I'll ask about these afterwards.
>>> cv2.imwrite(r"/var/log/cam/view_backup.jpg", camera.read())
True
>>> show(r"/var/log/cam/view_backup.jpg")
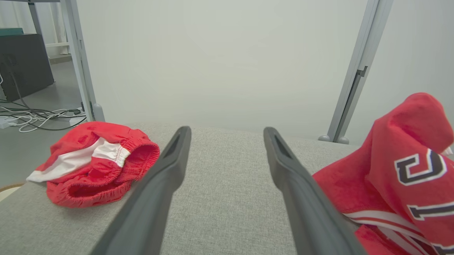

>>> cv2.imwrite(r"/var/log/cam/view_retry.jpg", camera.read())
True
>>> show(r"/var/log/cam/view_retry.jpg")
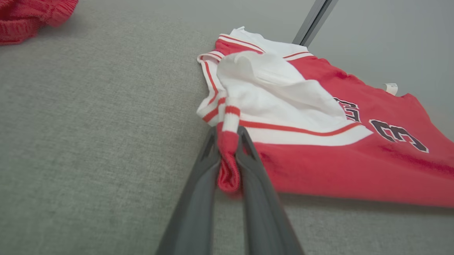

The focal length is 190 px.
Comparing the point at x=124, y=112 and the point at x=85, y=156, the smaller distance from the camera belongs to the point at x=85, y=156.
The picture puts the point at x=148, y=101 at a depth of 16.6 cm.
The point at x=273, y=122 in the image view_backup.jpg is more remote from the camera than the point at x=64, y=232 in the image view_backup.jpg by 51.0 cm.
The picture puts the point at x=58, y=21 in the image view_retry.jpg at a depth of 17.9 cm.
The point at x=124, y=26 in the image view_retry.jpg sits 24.0 cm from the camera.
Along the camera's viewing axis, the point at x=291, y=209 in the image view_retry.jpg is 14.2 cm out.
